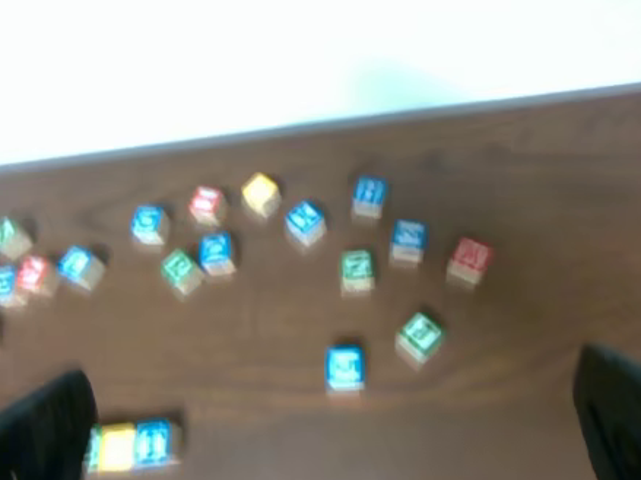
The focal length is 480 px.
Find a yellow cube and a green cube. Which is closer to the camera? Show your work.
Yellow cube: pixel (260, 188), depth ≈ 53.0 cm
Green cube: pixel (419, 339), depth ≈ 42.8 cm
Compare the depths: 42.8 < 53.0
Closer to the camera: green cube
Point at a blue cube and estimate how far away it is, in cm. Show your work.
Position in the image: (345, 355)
Endpoints: (345, 346), (345, 391)
Apparent size = 391 - 346 = 45 px
Actual size ≈ 4.0 cm
Depth = focal length * actual size / apparent size = 480 * 4.0 / 45 = 42.7 cm
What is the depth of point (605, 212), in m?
0.501
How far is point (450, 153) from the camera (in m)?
0.562
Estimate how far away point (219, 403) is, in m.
0.448
